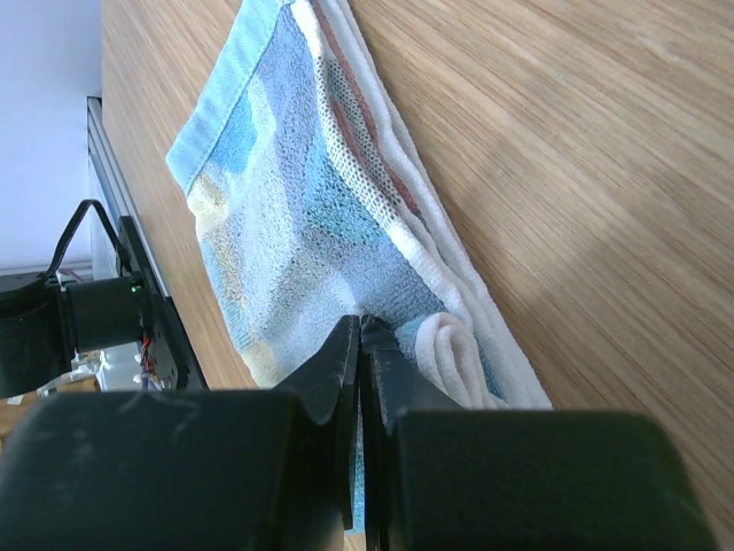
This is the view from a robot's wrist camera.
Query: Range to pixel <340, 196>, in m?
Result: Depth: 0.134 m.
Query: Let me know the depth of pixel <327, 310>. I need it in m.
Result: Depth: 0.158 m.
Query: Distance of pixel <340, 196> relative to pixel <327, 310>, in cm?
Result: roughly 4.4 cm
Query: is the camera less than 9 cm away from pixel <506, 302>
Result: no
